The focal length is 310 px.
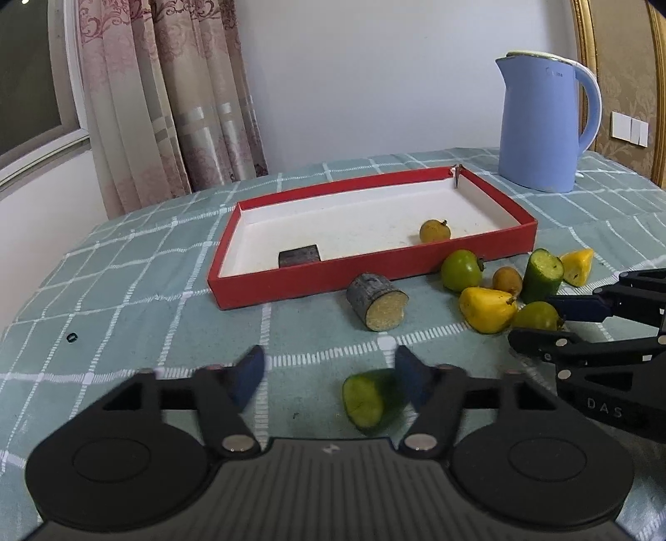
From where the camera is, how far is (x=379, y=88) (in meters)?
1.05

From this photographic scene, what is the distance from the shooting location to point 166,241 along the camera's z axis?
41.7 cm

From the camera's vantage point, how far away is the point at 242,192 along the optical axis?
0.53m

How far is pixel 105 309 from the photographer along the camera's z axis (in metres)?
0.29

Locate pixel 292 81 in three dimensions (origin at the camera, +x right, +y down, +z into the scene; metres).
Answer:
(-0.152, -0.788, 1.076)

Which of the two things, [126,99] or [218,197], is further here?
[126,99]

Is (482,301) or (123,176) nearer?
(482,301)

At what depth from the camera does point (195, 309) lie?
27.6cm

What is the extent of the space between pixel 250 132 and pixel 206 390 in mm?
1312

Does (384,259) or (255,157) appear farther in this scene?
(255,157)

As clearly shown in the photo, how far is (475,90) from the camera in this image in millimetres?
995

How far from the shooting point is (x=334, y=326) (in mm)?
238

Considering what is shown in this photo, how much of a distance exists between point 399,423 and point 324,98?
1239 millimetres

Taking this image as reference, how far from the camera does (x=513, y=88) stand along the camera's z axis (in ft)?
1.20

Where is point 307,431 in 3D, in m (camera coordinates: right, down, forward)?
(-0.013, 0.091, 0.167)

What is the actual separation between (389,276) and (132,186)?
2.580 ft

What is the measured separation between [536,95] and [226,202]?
0.54 meters
